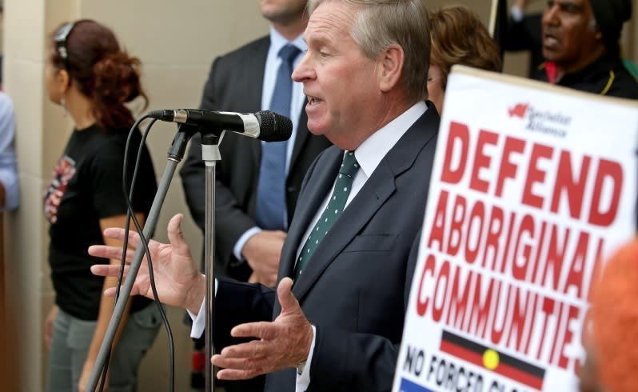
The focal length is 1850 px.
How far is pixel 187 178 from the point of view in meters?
7.12

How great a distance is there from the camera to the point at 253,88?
22.6 feet

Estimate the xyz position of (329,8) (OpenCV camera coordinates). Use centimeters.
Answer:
(3, -46, 456)

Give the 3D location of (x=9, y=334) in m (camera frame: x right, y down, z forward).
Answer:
(-1.51, 0.67, 9.03)

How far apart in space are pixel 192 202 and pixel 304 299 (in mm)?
2821

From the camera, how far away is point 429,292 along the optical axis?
3.13 metres

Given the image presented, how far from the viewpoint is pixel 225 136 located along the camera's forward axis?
7.01 meters

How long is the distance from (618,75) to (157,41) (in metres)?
2.24

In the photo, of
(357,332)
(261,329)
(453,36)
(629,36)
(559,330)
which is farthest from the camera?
(629,36)

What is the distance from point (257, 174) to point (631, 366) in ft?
16.4

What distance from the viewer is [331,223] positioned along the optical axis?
4.46 metres

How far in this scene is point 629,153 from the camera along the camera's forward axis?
2.70 m

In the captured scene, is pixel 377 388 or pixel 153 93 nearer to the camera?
pixel 377 388

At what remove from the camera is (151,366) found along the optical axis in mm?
8989

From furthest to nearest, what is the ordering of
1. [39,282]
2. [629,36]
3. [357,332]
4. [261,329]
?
1. [629,36]
2. [39,282]
3. [357,332]
4. [261,329]

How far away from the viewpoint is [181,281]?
13.6ft

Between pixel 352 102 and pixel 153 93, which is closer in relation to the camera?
pixel 352 102

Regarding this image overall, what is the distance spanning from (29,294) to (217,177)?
1.90 m

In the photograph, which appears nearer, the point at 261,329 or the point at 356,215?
the point at 261,329

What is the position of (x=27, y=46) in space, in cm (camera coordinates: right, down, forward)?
(-131, -68, 833)

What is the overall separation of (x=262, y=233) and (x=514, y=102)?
11.9ft

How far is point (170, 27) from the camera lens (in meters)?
8.59

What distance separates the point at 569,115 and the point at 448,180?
1.11ft
